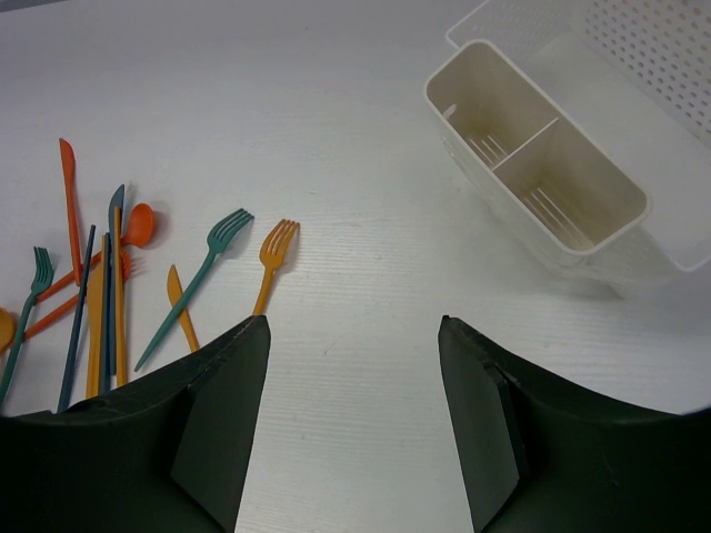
Pixel (43, 485) and pixel (129, 356) differ in depth, and the closer of them is pixel (43, 485).
For pixel (86, 98) versus pixel (617, 391), the deeper object is pixel (86, 98).
Pixel (77, 160) sits deeper in the scene than pixel (216, 369), by 38.6 cm.
Measured from the camera, pixel (527, 513) is 7.3 cm away.
The Euclidean distance from pixel (77, 160) to pixel (617, 391) measures 56.0 cm.
A straight line from pixel (216, 369) to pixel (86, 98) would be 53.4 cm long.
A straight line from pixel (129, 356) to pixel (43, 485) would be 40.5 cm long.
